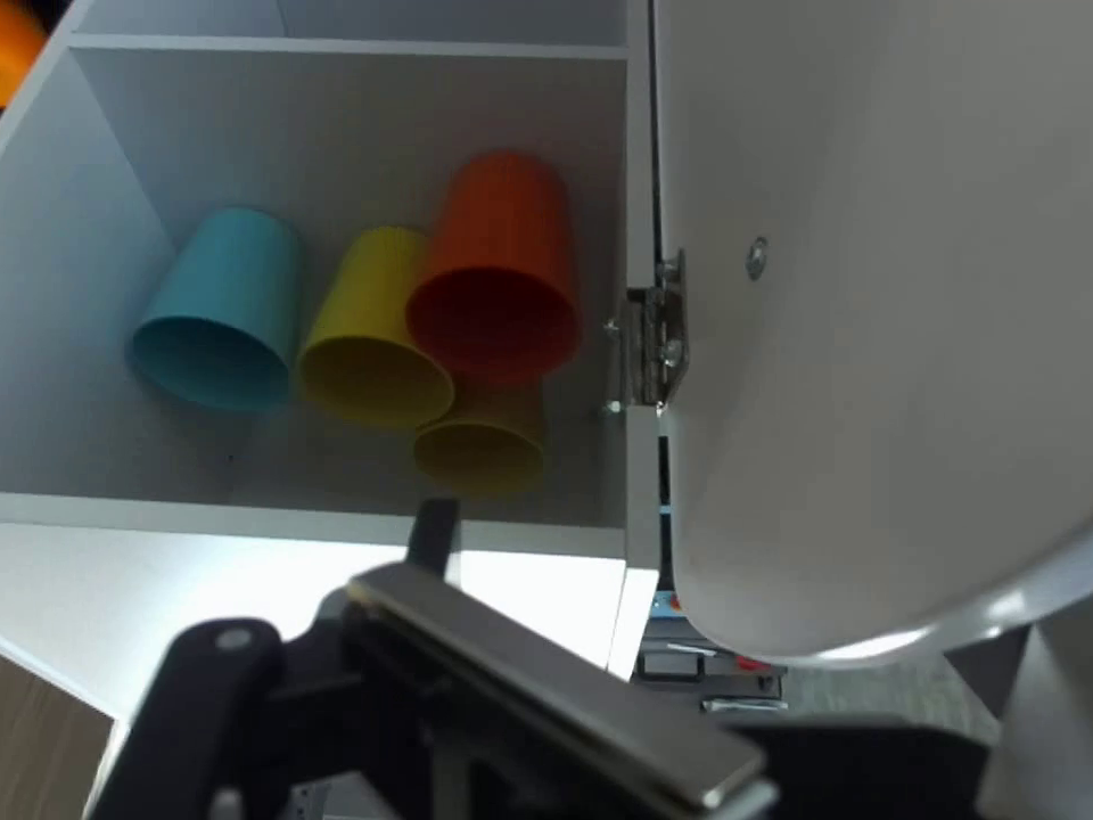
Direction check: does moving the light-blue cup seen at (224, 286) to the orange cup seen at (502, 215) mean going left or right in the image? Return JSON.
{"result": "right"}
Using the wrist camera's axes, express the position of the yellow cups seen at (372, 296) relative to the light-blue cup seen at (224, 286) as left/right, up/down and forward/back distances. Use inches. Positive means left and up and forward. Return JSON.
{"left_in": -3, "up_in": 0, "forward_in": 0}
